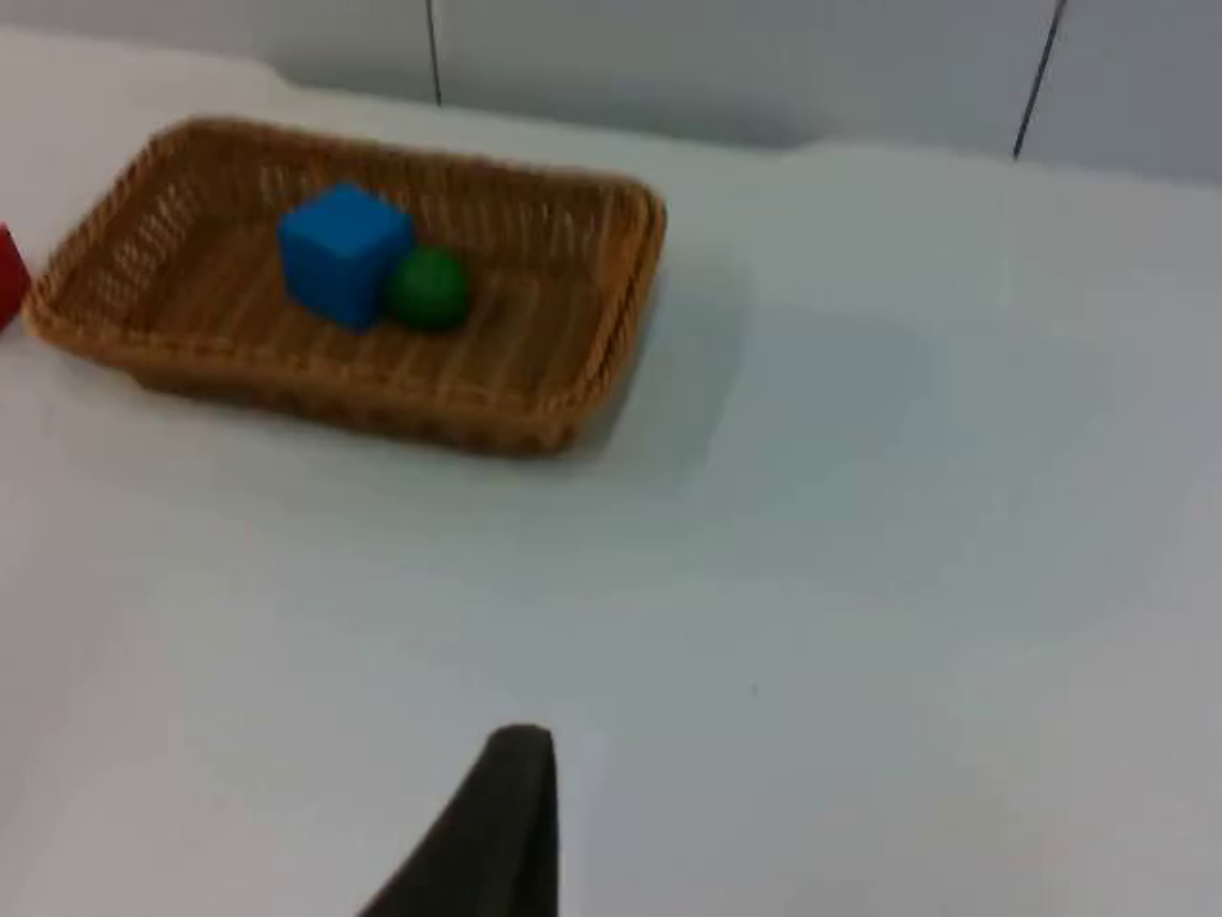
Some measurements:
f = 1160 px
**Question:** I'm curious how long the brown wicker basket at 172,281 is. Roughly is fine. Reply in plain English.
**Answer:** I'd say 30 centimeters.

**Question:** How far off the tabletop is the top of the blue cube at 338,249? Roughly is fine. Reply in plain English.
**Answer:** Its top is 7 centimeters up.

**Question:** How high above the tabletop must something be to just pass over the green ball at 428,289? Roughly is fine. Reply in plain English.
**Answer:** It reaches 5 centimeters.

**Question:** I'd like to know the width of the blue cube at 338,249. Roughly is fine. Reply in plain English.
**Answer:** It's about 6 centimeters across.

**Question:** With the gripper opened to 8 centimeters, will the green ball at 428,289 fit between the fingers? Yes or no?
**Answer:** yes

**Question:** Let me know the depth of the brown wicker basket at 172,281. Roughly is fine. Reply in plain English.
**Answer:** Somewhere near 66 centimeters.

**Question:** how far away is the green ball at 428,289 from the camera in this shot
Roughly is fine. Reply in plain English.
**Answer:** Roughly 61 centimeters.

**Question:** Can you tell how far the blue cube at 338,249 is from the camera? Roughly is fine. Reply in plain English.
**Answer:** 59 centimeters or so.

